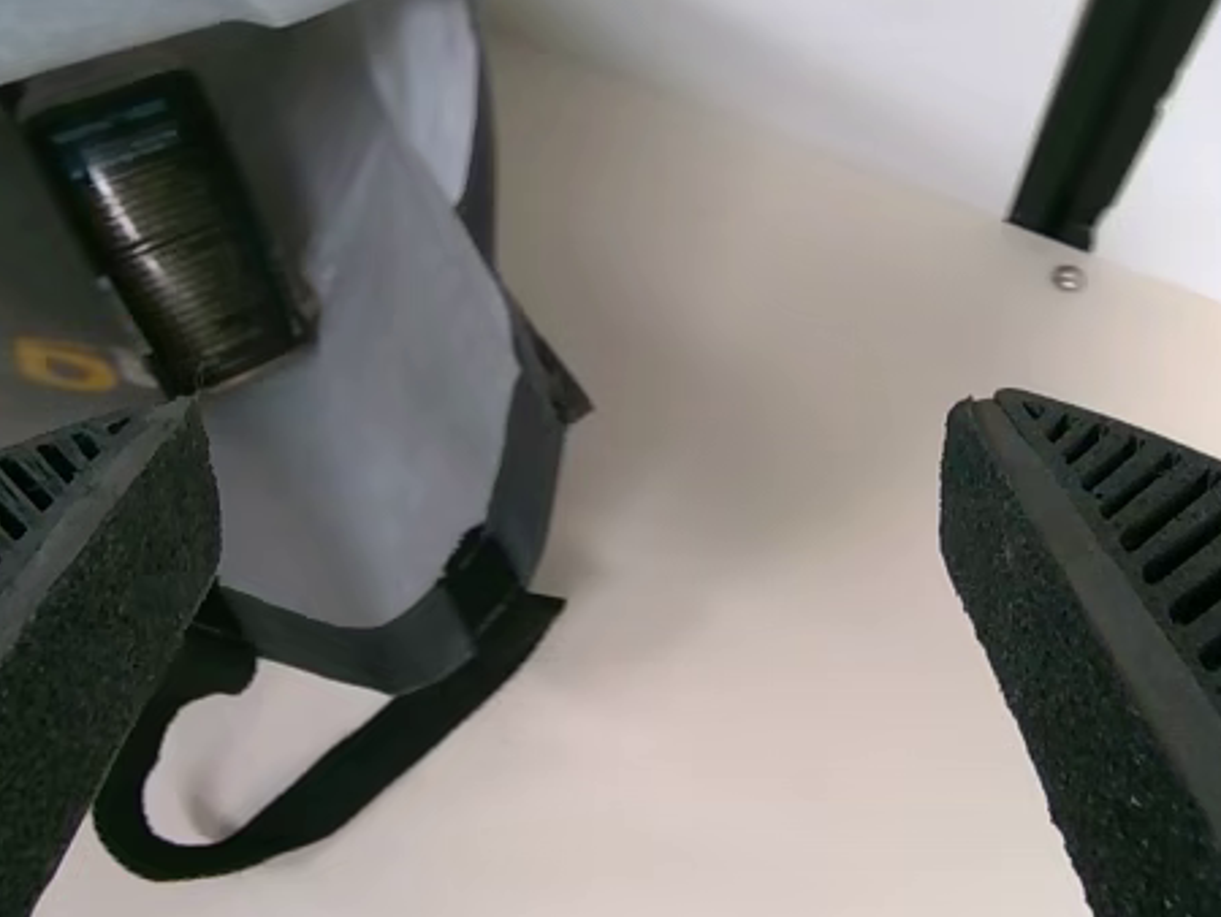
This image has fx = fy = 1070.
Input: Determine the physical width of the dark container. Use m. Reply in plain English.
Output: That'd be about 0.060 m.
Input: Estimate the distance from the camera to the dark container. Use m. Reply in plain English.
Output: Close to 0.394 m.
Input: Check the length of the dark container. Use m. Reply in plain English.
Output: close to 0.115 m
